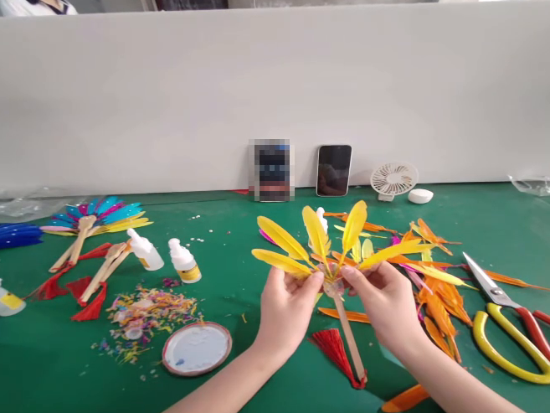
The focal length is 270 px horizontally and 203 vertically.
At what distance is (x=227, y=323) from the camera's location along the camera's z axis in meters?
0.316

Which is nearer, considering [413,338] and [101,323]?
[413,338]

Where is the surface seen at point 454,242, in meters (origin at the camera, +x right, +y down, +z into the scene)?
(0.317, 0.083, 0.463)

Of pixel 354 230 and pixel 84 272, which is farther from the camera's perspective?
pixel 84 272

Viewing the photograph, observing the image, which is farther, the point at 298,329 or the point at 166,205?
the point at 166,205

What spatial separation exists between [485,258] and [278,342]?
1.314 feet

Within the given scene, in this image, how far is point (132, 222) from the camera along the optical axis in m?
0.572

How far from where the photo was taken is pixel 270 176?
637 mm

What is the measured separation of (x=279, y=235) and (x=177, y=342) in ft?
0.678

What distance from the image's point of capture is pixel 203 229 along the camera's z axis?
0.538 m

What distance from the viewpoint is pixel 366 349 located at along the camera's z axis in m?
0.271

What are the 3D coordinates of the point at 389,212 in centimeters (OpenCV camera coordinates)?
(24.8, 1.7, 58.5)

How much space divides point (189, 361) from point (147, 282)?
180mm

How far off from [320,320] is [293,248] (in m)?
0.130

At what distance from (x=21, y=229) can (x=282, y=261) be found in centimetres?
59.6

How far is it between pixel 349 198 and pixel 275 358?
0.515 m

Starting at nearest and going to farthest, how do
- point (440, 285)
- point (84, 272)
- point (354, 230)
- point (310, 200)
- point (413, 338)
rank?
point (413, 338) < point (354, 230) < point (440, 285) < point (84, 272) < point (310, 200)

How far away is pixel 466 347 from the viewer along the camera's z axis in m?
0.271

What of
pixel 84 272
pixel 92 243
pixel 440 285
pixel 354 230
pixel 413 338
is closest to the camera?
pixel 413 338

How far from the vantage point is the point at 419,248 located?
44.5 centimetres

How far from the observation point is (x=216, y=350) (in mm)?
273

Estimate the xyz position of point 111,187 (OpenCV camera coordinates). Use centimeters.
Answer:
(-40.1, -5.8, 68.8)

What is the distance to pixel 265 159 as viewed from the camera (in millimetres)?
630
